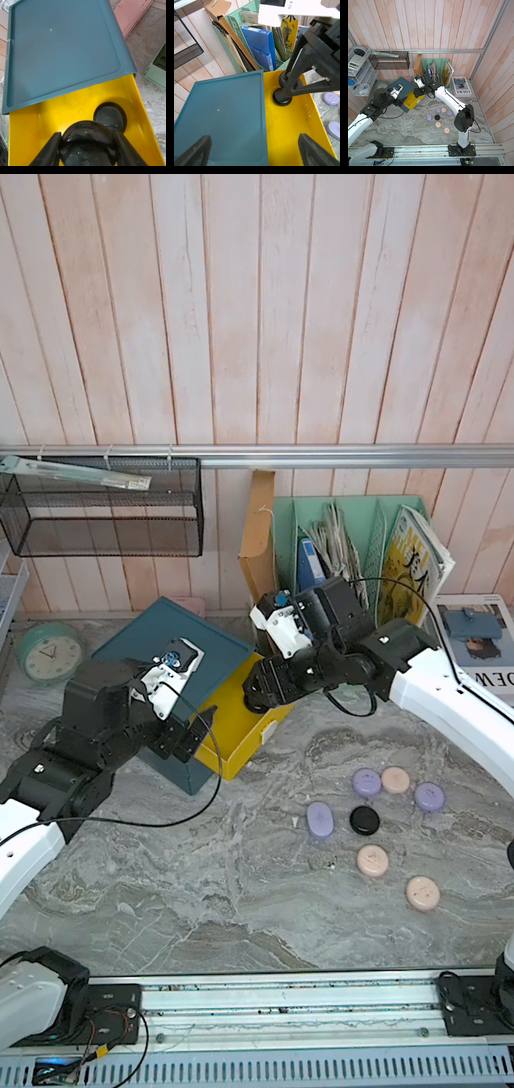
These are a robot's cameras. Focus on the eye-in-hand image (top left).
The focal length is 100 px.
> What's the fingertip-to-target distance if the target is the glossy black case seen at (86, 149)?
0.021 m, roughly.
